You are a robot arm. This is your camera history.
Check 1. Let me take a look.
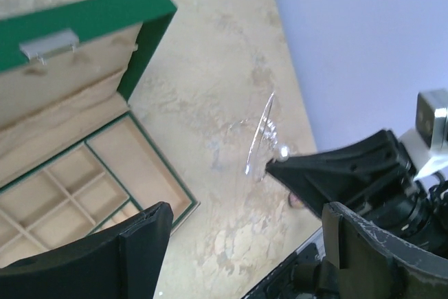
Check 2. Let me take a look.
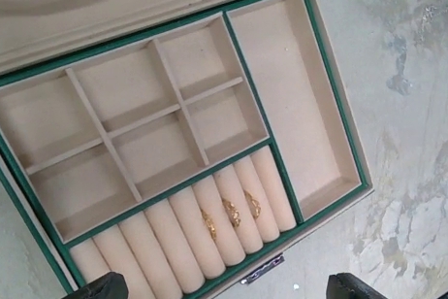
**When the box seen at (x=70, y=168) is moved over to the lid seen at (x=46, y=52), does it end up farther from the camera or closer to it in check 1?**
closer

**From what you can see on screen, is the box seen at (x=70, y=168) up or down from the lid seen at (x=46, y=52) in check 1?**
down

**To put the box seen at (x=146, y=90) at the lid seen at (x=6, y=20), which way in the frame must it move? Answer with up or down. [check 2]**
up

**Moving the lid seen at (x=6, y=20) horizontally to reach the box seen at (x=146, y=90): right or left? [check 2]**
right

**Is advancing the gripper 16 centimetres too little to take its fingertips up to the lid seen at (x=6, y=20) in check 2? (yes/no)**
no

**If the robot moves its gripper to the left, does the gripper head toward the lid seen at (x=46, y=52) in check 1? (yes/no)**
yes

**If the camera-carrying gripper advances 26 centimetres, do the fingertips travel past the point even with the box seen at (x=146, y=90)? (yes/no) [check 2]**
yes

